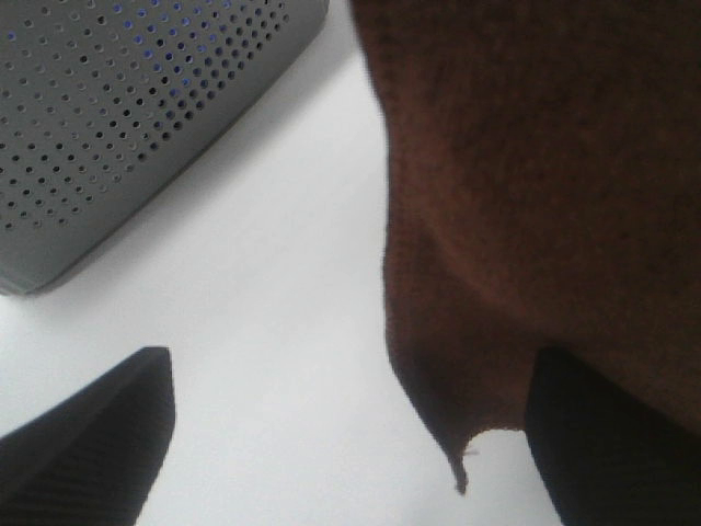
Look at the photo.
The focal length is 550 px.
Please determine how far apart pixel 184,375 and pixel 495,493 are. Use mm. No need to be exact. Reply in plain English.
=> My estimate is 133 mm.
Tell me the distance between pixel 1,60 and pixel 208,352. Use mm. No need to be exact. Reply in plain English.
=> Around 142 mm.
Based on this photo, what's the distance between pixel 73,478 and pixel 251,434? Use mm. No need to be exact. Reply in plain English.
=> The distance is about 148 mm.
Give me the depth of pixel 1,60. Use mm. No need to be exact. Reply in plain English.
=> Looks like 216 mm.
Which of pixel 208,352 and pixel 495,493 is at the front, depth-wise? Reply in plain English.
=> Pixel 495,493, by the look of it.
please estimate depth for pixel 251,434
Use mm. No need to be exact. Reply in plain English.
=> 221 mm, roughly.
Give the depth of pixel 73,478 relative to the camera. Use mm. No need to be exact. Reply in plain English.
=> Maybe 80 mm.
